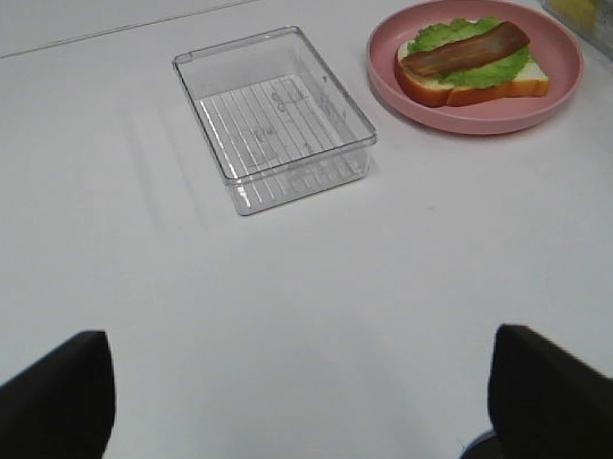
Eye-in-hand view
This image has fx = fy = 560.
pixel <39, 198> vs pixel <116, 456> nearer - Pixel <116, 456>.
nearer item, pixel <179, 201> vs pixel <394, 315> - Pixel <394, 315>.
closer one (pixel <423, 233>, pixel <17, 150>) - Pixel <423, 233>.
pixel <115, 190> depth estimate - 19.7 in.
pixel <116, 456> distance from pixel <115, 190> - 9.3 in.
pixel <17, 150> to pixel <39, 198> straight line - 2.9 in.
